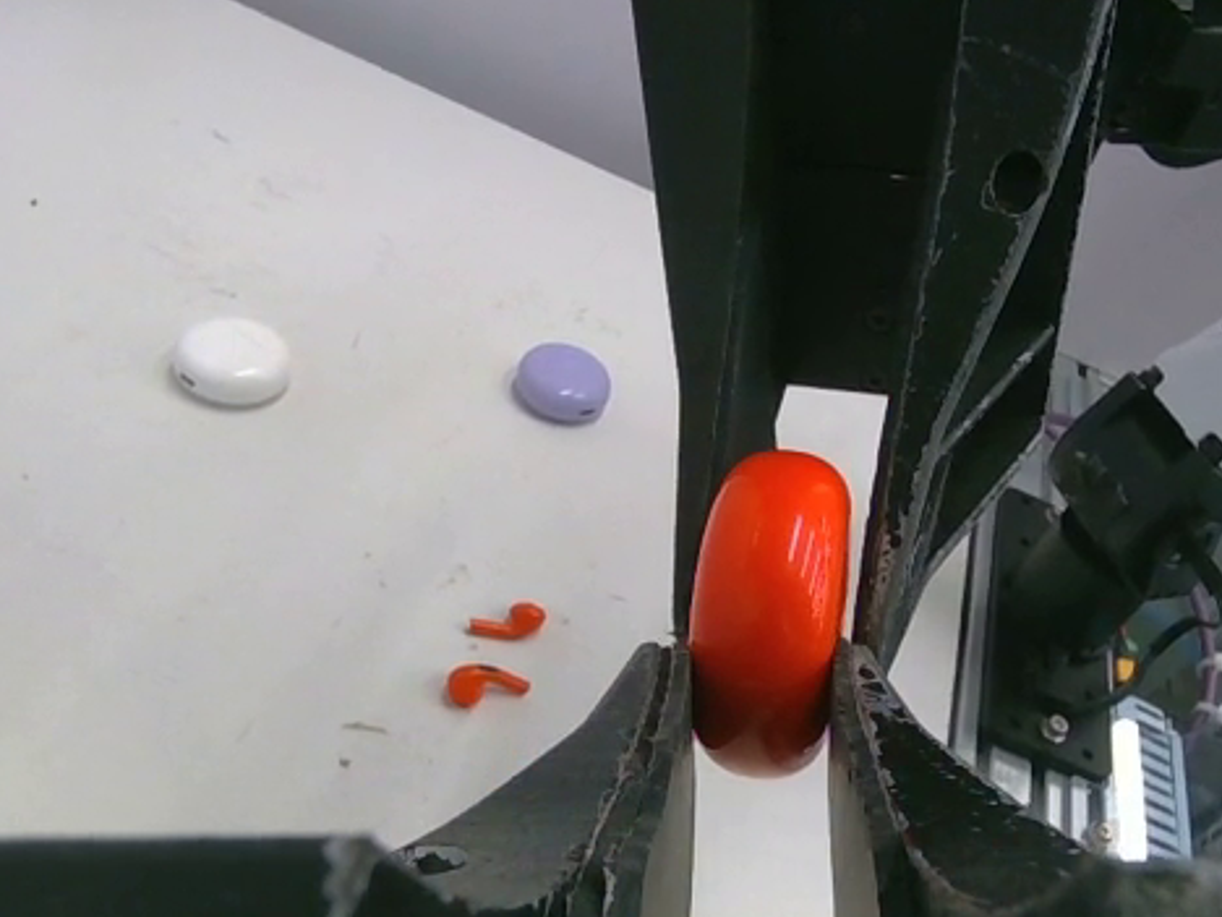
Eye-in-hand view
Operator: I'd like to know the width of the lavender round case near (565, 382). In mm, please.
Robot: 49 millimeters.
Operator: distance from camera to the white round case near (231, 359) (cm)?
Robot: 46.0 centimeters.
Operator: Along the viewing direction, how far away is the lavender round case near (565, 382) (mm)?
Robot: 531 millimeters.
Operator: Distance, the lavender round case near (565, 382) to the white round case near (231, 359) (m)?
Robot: 0.155 meters.
